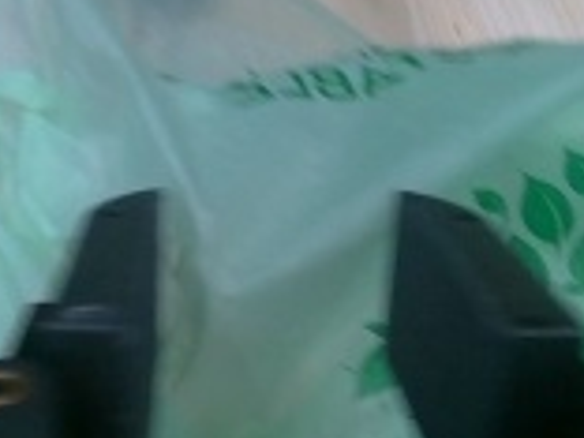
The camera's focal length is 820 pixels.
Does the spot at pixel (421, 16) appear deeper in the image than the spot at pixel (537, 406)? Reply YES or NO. YES
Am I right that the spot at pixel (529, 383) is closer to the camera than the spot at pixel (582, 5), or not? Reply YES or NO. YES
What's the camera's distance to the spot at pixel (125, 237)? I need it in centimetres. 9.1 centimeters
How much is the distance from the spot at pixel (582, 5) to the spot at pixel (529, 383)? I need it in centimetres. 29.5 centimeters
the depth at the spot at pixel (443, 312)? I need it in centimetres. 9.0 centimeters
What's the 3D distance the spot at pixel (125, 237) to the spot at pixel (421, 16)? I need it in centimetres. 26.6 centimeters
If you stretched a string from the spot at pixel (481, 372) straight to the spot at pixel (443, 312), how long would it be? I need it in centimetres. 1.0 centimeters
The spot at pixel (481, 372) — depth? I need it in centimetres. 8.2 centimeters
